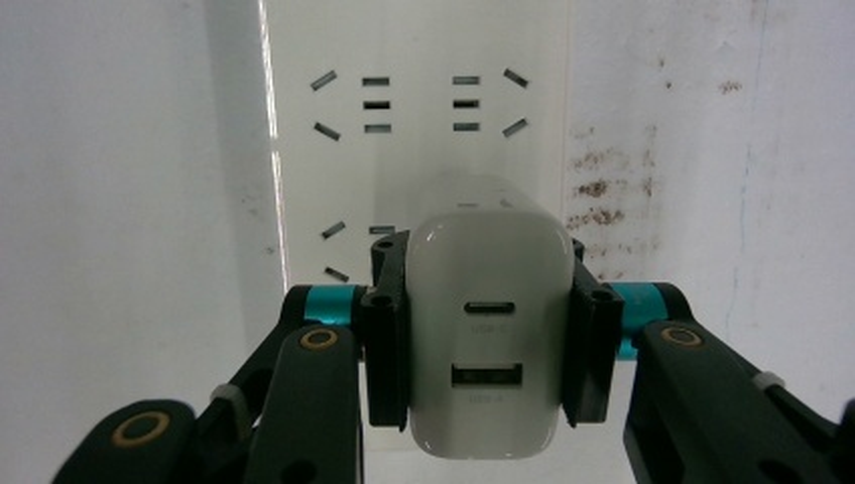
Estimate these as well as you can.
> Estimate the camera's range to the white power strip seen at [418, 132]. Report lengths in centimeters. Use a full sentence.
Along the camera's viewing axis, the white power strip seen at [418, 132] is 12.5 centimeters out.
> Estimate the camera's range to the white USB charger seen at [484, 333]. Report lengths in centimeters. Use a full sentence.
Along the camera's viewing axis, the white USB charger seen at [484, 333] is 8.2 centimeters out.
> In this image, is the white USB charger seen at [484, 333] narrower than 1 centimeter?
No
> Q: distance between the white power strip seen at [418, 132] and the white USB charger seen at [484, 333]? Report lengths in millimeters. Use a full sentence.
The white USB charger seen at [484, 333] lies at a distance from the white power strip seen at [418, 132] of about 66 millimeters.
